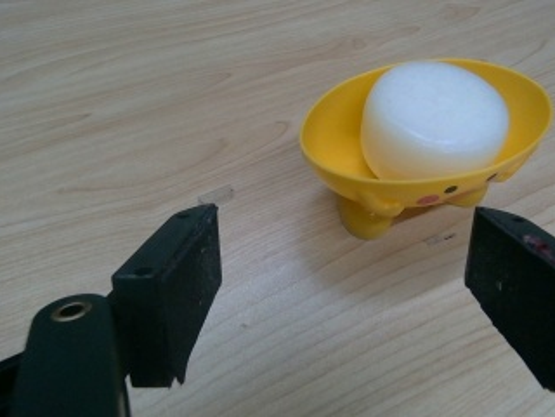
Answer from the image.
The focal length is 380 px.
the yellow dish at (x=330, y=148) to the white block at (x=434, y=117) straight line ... 2.0 inches
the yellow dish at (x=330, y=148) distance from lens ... 7.3 inches
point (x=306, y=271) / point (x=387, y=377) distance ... 2.4 inches
